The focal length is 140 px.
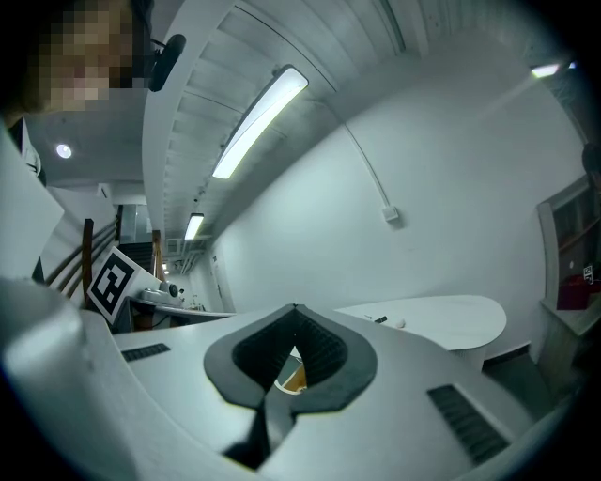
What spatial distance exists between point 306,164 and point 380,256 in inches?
41.54

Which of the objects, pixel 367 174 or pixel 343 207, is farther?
pixel 343 207

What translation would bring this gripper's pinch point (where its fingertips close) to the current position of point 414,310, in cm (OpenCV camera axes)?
(65.9, 36.1, 52.2)

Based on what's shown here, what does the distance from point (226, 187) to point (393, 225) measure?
230.5 centimetres

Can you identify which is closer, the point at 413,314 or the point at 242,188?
the point at 413,314

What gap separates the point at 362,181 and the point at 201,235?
12.016 ft

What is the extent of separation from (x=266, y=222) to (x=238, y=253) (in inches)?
37.83

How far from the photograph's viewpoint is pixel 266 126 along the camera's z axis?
3.057ft

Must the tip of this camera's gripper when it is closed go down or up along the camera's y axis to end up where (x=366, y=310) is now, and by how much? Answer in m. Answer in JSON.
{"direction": "down", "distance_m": 0.452}

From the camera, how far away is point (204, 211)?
8.308 ft

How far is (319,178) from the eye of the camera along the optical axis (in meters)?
1.214

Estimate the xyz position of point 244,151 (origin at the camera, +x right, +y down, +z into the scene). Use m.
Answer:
(-0.490, -0.764, 1.110)

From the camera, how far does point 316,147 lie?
1206 mm

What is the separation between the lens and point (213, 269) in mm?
3457

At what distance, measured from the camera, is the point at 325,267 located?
48.32 inches

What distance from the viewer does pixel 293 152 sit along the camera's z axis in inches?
55.18

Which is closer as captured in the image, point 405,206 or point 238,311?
point 405,206

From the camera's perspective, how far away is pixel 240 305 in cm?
247.5

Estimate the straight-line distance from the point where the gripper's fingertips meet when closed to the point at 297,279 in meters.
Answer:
1.408

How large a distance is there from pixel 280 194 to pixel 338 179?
0.710m

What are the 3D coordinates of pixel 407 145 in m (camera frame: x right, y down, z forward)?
(0.730, -0.630, 0.733)

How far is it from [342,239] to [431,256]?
644 mm

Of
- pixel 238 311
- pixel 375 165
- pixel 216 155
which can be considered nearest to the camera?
pixel 375 165

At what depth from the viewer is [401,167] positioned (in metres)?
0.784

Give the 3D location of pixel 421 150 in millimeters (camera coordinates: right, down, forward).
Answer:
(795, -570, 679)

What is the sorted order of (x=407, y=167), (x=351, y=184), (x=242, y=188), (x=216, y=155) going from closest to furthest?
1. (x=407, y=167)
2. (x=351, y=184)
3. (x=216, y=155)
4. (x=242, y=188)

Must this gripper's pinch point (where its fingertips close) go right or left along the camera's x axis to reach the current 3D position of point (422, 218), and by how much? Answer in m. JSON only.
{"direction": "right", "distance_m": 0.777}
